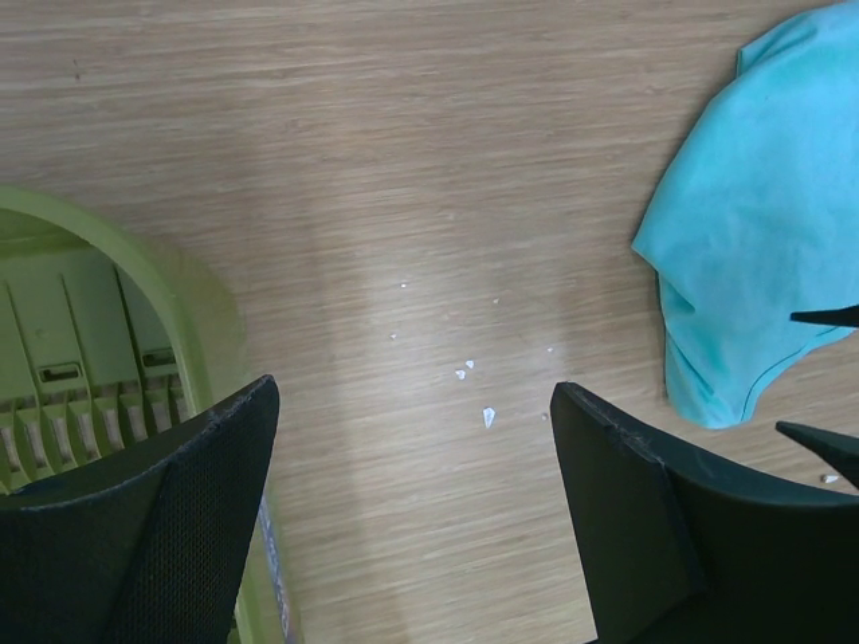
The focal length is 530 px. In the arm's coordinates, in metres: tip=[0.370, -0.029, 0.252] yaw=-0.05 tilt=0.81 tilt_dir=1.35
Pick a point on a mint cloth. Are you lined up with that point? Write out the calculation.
Mint cloth: at (746, 235)
Going straight down, the gripper lands at: (361, 321)
Gap right in the image ~ 0.295 m
Gap up in the image ~ 0.067 m
Image right, in the arm's axes = (cos(yaw), sin(yaw)) = (cos(-0.05), sin(-0.05)) = (0.999, -0.050)
Image up, in the arm's axes = (-sin(yaw), cos(yaw)) = (0.050, 0.999)
Move = gap right * image right + gap up * image up = 0.295 * (0.999, -0.050) + 0.067 * (0.050, 0.999) = (0.298, 0.052) m
Goal = tip + move = (0.370, -0.029) + (0.298, 0.052) = (0.668, 0.023) m
Length of the move = sqrt(0.298**2 + 0.052**2) = 0.303 m
Lined up (within 0.02 m)? 0.303 >= 0.02, so no
